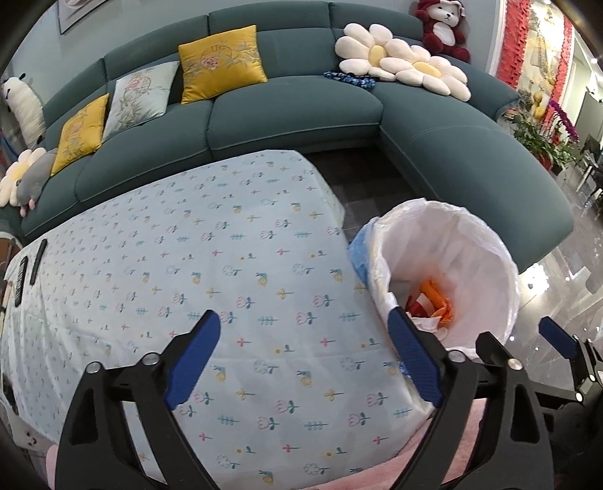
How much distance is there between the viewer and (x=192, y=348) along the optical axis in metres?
0.08

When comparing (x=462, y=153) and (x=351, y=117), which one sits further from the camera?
(x=351, y=117)

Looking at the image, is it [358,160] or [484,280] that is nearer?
[484,280]

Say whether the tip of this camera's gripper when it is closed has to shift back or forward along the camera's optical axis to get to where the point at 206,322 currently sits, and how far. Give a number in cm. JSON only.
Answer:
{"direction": "back", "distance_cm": 3.0}

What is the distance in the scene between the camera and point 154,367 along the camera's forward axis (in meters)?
0.06

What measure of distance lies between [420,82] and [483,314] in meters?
1.14

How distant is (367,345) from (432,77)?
1300 mm

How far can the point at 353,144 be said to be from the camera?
93.7 centimetres

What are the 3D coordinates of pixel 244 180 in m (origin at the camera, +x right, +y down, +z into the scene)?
(-0.110, -0.122, 0.418)

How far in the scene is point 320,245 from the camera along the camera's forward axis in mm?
324

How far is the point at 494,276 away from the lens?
11.11 inches

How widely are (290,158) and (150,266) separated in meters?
0.33

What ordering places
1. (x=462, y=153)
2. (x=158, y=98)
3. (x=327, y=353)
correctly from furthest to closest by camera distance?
1. (x=158, y=98)
2. (x=462, y=153)
3. (x=327, y=353)

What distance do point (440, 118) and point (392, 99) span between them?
0.759 feet

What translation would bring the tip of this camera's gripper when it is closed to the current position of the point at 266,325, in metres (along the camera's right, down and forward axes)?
(-0.042, 0.060, 0.131)

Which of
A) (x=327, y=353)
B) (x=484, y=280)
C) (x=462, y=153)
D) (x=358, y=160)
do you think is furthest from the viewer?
(x=358, y=160)

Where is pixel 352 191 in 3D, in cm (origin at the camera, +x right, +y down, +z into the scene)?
(23.0, -24.1, 102.0)

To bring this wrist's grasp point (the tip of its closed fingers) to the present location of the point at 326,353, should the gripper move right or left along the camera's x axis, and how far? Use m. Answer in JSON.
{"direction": "right", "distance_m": 0.028}

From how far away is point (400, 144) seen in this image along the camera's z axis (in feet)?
2.32

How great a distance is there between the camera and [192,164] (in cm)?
76.6

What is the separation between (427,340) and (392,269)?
378mm

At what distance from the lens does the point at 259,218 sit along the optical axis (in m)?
0.36

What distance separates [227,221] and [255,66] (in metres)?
0.95

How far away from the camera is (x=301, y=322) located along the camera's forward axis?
0.26m

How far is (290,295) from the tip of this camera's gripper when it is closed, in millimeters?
157

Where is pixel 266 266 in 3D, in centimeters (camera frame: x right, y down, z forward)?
(-4.8, 2.9, 30.8)

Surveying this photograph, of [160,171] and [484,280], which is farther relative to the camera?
[160,171]
